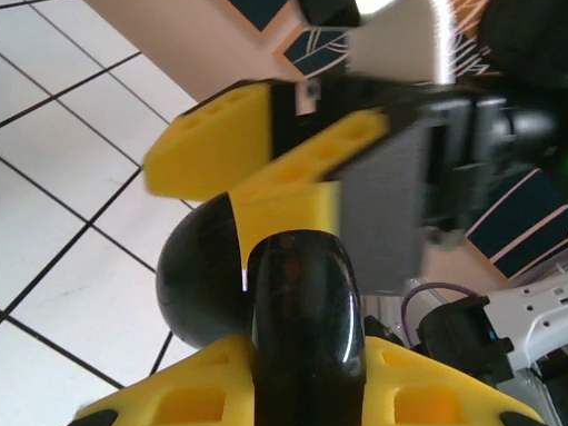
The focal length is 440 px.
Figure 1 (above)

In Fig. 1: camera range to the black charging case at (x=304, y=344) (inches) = 3
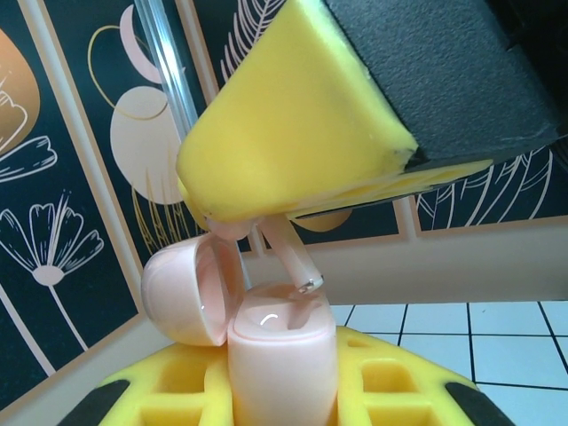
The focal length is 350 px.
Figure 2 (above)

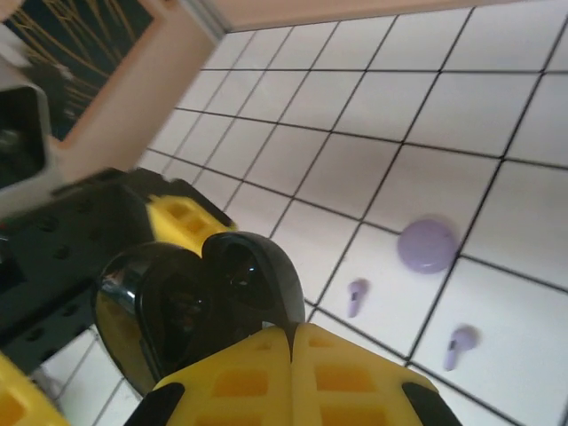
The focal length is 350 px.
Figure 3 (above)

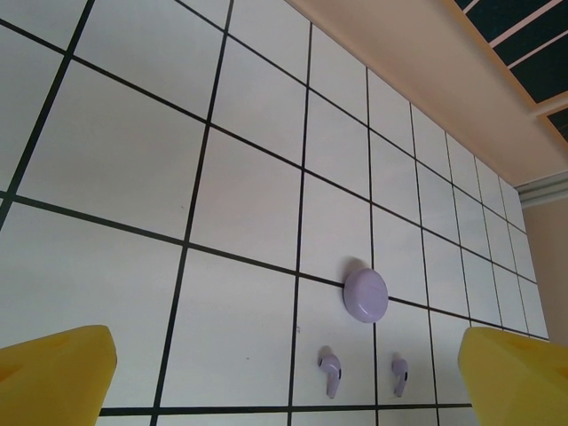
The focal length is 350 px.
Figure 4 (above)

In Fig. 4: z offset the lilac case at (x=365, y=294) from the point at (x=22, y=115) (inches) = 4
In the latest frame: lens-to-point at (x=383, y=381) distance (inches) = 13
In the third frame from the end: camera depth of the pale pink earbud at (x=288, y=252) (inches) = 3
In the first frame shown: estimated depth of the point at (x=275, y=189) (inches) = 5
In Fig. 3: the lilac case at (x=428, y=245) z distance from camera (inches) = 12
